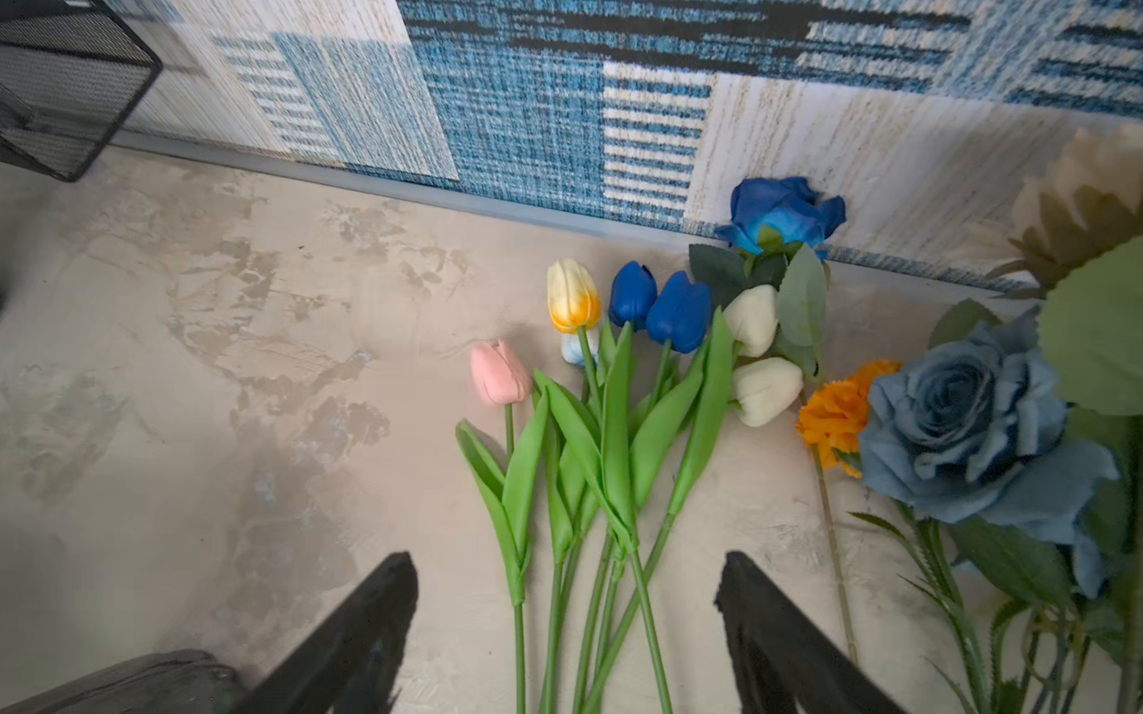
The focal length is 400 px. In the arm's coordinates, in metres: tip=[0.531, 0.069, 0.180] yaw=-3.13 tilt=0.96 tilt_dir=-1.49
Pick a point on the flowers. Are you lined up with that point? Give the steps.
Flowers: at (618, 402)
Spot straight below the gripper: (588, 582)
Offset right in the image ≈ 0.021 m
Offset up in the image ≈ 0.083 m
Image right, in the arm's axes = (cos(yaw), sin(yaw)) = (cos(-3.13), sin(-3.13)) = (-1.000, -0.012)
Image up, in the arm's axes = (-sin(yaw), cos(yaw)) = (0.012, -1.000)
Move = offset right · image right + offset up · image up = 0.021 · (-1.000, -0.012) + 0.083 · (0.012, -1.000) = (-0.020, -0.083) m
Target = tip + move = (0.531, 0.069) + (-0.020, -0.083) = (0.511, -0.014) m
Length of the move = √((-0.020)² + (-0.083)²) = 0.085 m
Lined up (within 0.02 m)? 0.085 ≥ 0.02, so no
